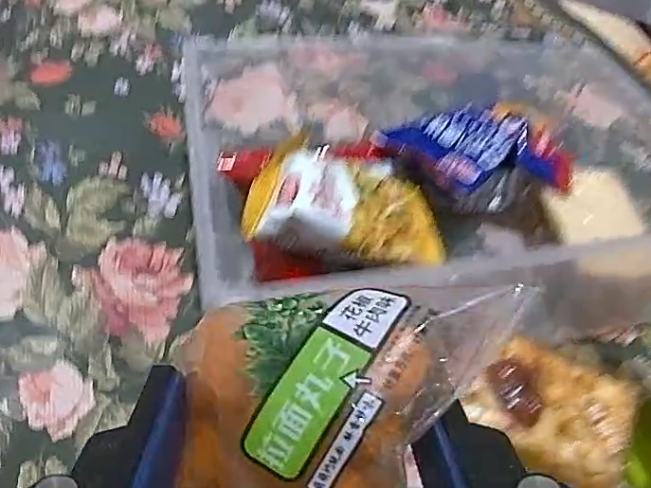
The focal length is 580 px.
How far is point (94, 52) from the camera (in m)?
0.36
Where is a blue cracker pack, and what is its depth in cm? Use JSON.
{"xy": [480, 159], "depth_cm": 26.7}
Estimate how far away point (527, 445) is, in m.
0.18
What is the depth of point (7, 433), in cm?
20.8
